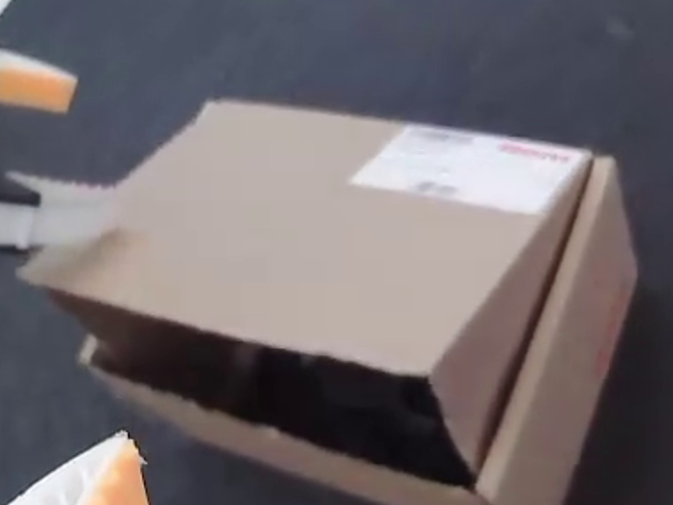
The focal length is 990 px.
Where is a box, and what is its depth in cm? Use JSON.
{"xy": [370, 306], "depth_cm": 29.0}
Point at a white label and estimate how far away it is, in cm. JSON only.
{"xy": [499, 173], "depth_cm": 33.1}
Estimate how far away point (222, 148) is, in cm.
37.2
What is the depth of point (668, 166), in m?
0.424
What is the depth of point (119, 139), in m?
0.517
